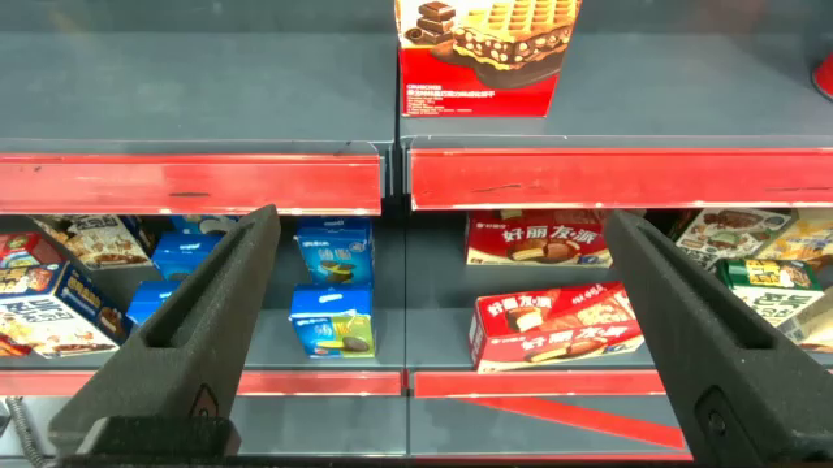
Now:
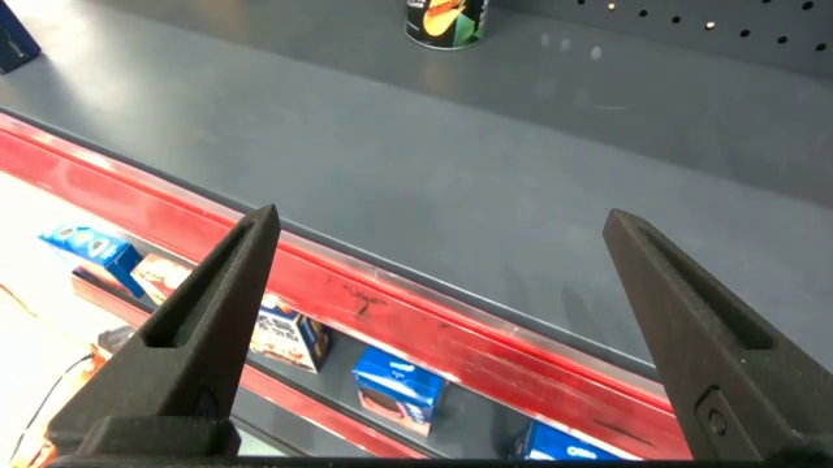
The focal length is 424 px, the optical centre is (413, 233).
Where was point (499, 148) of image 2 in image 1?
[105, 53]
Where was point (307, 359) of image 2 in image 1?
[101, 336]
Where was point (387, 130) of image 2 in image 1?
out of view
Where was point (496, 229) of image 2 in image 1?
[92, 103]
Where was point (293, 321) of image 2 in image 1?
[52, 295]
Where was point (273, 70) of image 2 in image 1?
out of view
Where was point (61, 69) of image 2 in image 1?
out of view
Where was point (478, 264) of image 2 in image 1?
[71, 127]
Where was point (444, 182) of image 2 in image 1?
[50, 85]
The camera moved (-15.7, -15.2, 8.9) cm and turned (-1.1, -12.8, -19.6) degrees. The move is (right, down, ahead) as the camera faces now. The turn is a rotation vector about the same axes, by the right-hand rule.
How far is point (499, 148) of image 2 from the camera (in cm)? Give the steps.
In image 1: (105, 53)
Lens distortion: small
Corrected for the turn = (105, 53) rotated by (1.1, 12.8, 19.6) degrees = (296, -6)
Disparity in x = 296 - 499 = -203 px
Pixels from centre = 296 - 413 = -117 px
Depth = (focal length · move right - pixels from centre · move ahead) / disparity = (424 · (-15.7) - (-117) · 8.9) / (-203) = (-6656.8 - (-1041.3)) / (-203) = -5615.5 / (-203) = 27.7 cm
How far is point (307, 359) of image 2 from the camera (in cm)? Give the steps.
In image 1: (101, 336)
Lens distortion: small
Corrected for the turn = (101, 336) rotated by (1.1, 12.8, 19.6) degrees = (215, 234)
Disparity in y = 234 - 359 = -125 px
Pixels from centre = 234 - 233 = 1 px
Depth = (focal length · move down - pixels from centre · move ahead) / disparity = (424 · (-15.2) - 1 · 8.9) / (-125) = (-6444.8 - 8.9) / (-125) = -6453.7 / (-125) = 51.6 cm
